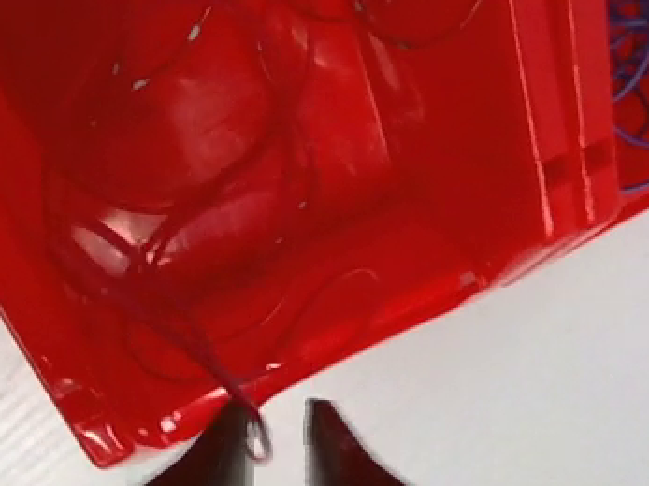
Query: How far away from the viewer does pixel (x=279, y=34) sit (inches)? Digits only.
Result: 8.3
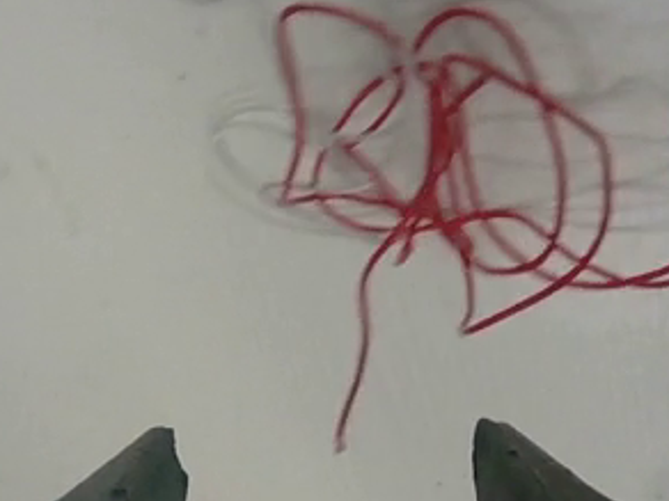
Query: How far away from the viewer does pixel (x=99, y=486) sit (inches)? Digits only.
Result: 4.3
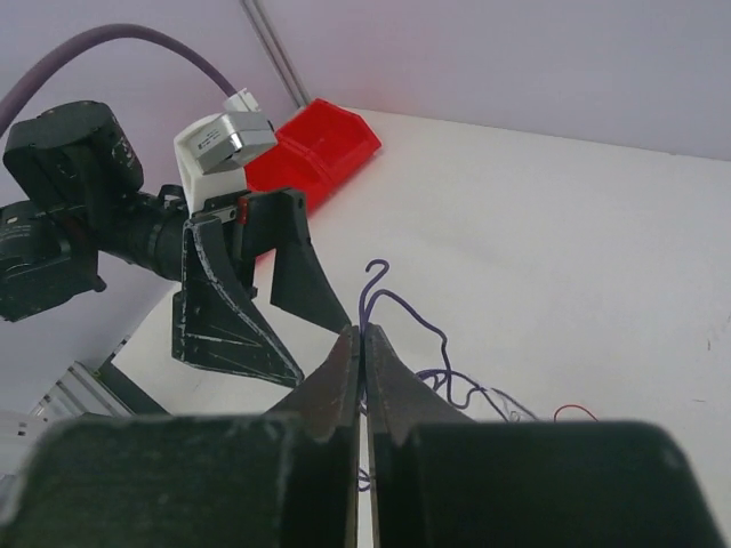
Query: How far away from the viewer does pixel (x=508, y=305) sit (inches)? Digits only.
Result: 24.2
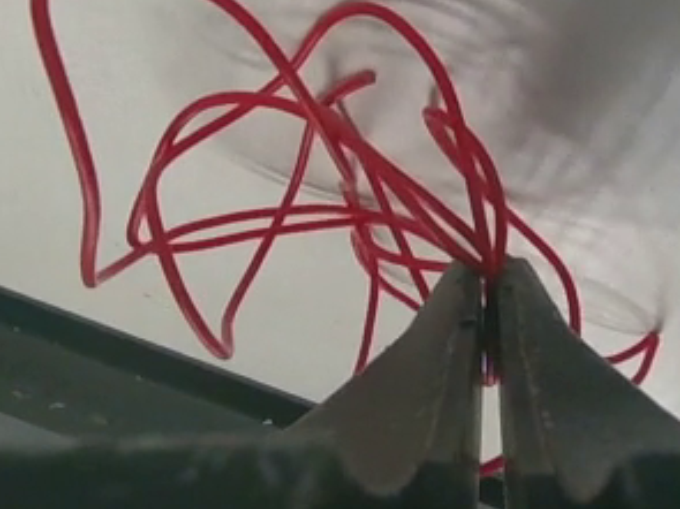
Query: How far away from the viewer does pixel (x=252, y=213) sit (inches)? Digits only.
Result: 7.8
